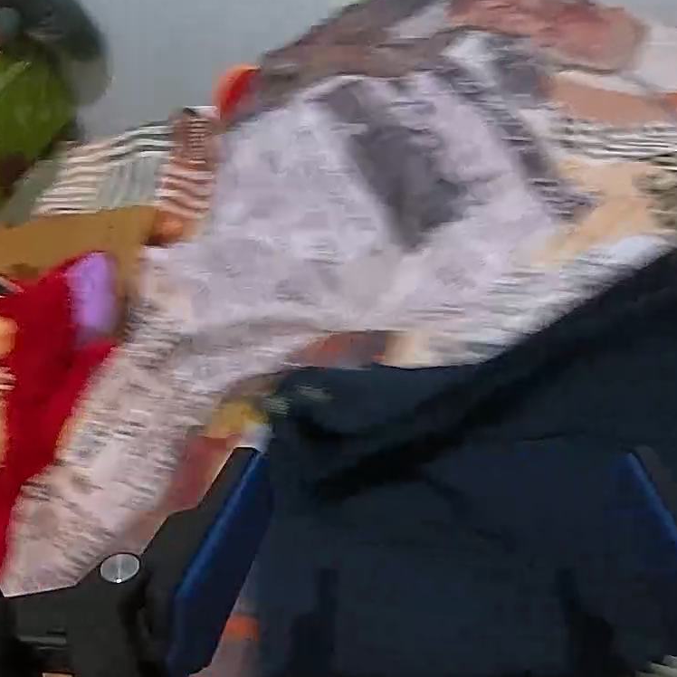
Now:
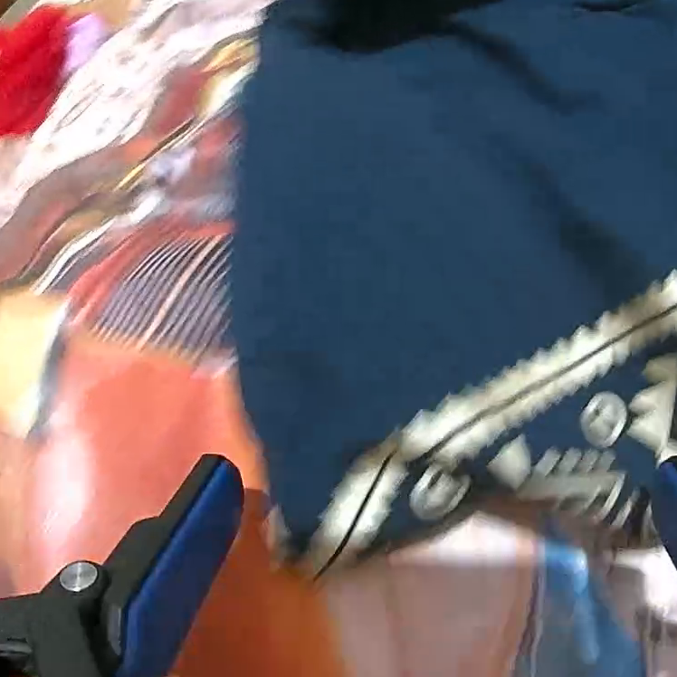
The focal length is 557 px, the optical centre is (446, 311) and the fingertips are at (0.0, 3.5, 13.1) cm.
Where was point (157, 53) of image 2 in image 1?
[171, 387]
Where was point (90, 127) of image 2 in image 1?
[117, 467]
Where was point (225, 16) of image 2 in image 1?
[229, 357]
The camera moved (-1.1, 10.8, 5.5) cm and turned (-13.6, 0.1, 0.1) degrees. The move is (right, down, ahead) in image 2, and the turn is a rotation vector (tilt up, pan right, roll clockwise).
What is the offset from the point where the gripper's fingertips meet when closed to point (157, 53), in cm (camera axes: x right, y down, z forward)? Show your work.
Same point in image 1: (171, 387)
Lens distortion: too large to triangulate
Depth ≈ 22.8 cm
Right of the camera ≈ -14.3 cm
Down from the camera ≈ -12.8 cm
Offset = (right, down, depth) − fingertips = (-14.3, -12.8, 22.8) − (0.0, 3.5, 13.1) = (-14.3, -16.3, 9.7) cm
Is that point where the fingertips would close? no
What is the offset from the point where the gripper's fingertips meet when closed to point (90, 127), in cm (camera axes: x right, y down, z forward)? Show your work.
Same point in image 1: (117, 467)
Lens distortion: too large to triangulate
Depth ≈ 20.6 cm
Right of the camera ≈ -16.2 cm
Down from the camera ≈ -8.4 cm
Offset = (right, down, depth) − fingertips = (-16.2, -8.4, 20.6) − (0.0, 3.5, 13.1) = (-16.2, -11.9, 7.5) cm
Is that point where the fingertips would close? no
